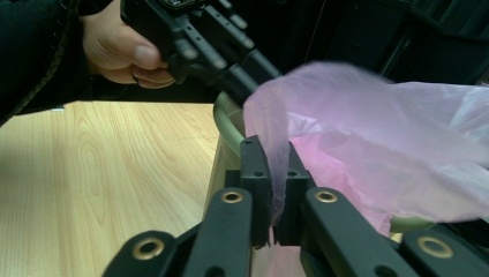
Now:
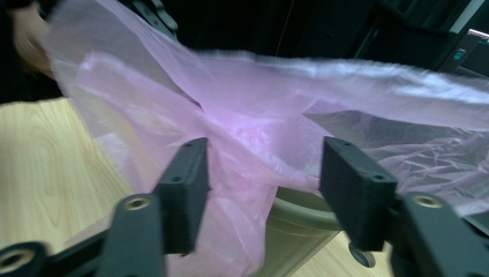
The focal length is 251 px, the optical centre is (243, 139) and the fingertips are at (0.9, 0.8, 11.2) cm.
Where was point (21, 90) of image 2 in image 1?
[84, 87]
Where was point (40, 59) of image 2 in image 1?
[107, 59]
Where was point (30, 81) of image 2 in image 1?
[91, 80]
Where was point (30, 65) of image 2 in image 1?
[95, 65]
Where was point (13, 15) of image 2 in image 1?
[84, 21]
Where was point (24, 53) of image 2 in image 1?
[91, 54]
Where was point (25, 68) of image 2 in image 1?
[91, 70]
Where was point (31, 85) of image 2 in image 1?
[93, 83]
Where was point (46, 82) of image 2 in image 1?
[105, 82]
